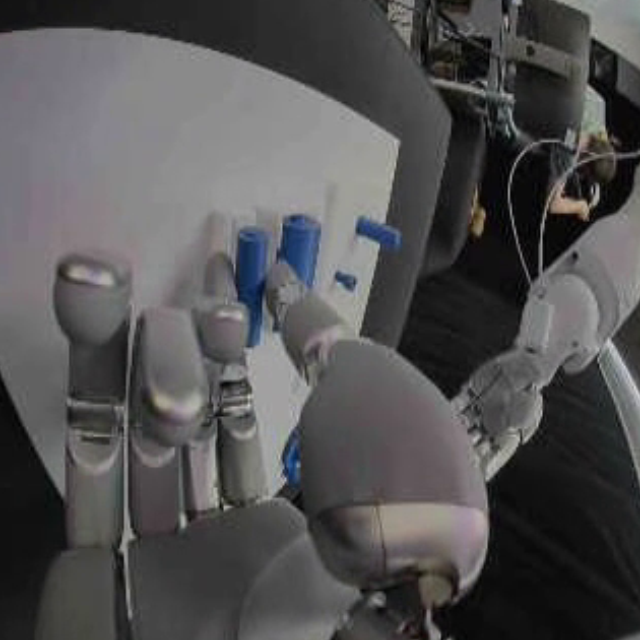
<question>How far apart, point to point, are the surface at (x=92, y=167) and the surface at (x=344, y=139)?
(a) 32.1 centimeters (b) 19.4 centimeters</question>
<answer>(b)</answer>
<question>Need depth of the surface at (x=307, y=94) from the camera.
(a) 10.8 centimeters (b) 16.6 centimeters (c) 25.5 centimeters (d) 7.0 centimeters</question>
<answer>(b)</answer>
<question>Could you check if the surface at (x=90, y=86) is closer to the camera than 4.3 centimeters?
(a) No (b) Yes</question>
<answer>(a)</answer>
